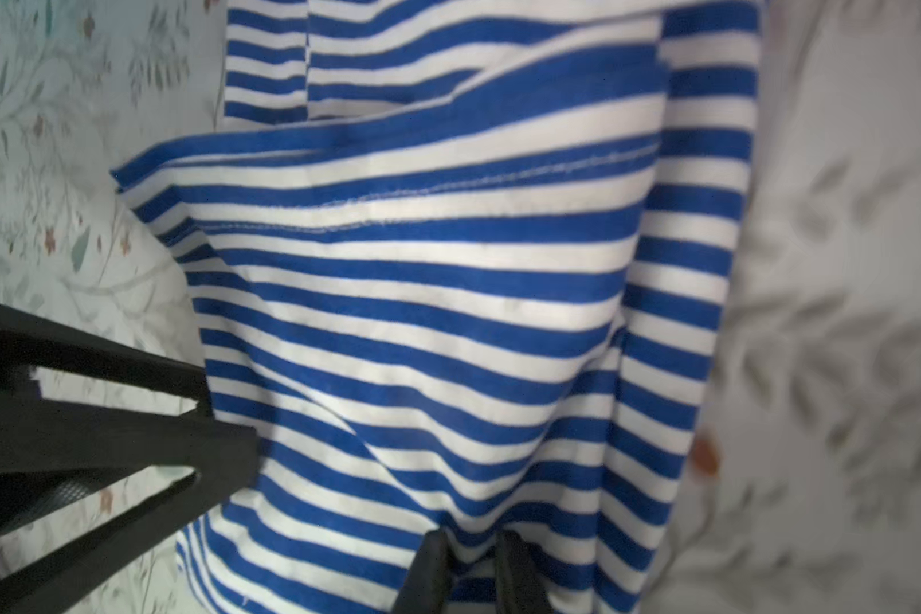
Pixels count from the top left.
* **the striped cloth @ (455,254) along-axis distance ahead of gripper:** 24 millimeters
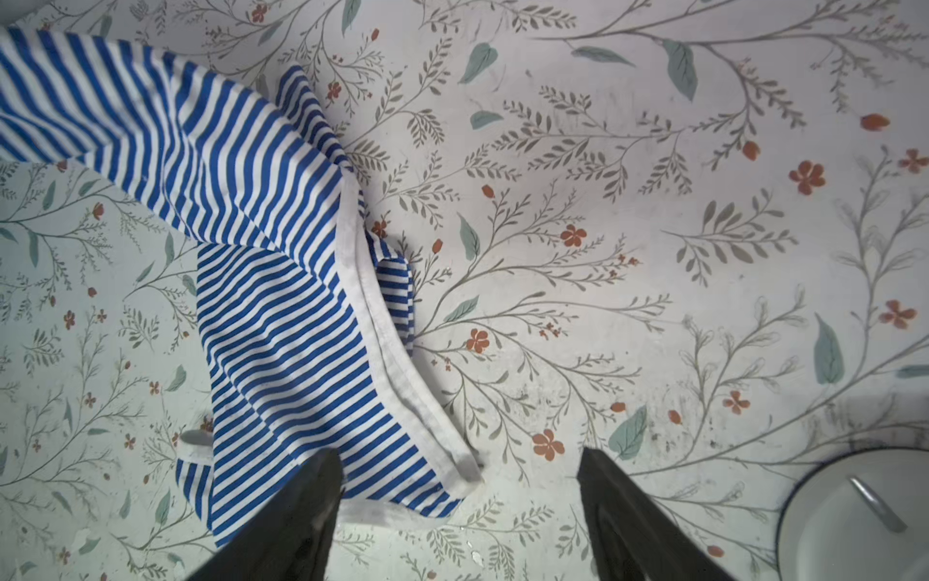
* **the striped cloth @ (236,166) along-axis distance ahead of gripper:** 167 millimeters
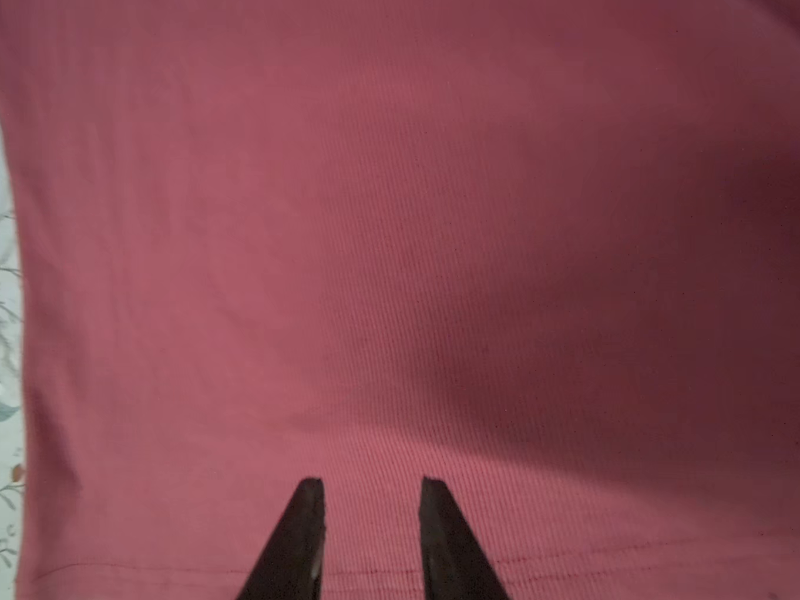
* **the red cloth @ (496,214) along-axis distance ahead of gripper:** 61 millimeters
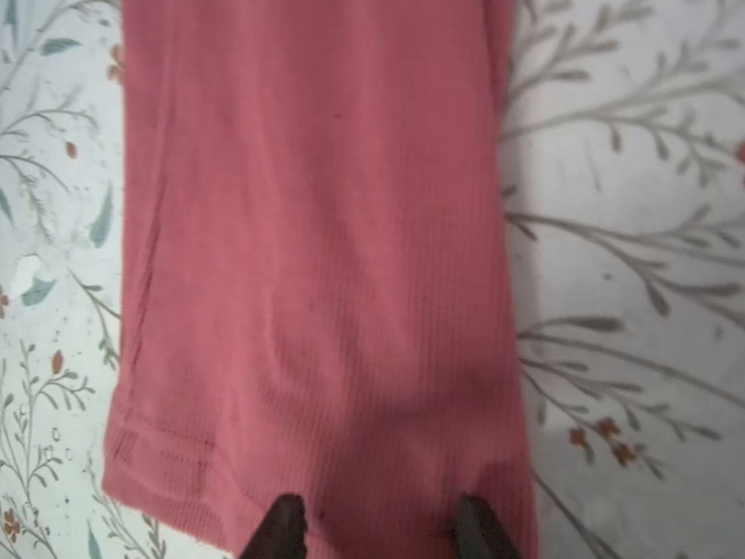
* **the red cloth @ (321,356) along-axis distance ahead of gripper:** 29 millimeters
